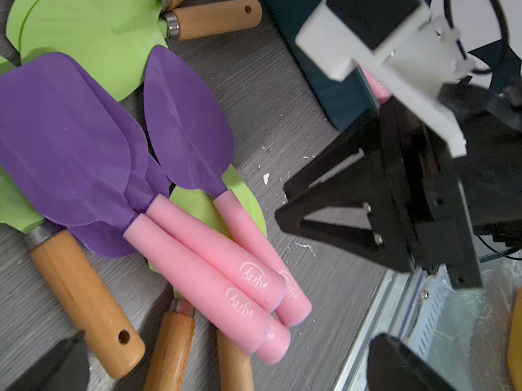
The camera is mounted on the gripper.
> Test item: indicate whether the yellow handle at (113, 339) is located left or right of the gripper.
Left.
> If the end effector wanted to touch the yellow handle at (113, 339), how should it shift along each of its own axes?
5.6 centimeters to the left; 6.2 centimeters down; 5.4 centimeters forward.
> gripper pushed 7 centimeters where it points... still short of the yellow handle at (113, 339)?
No.
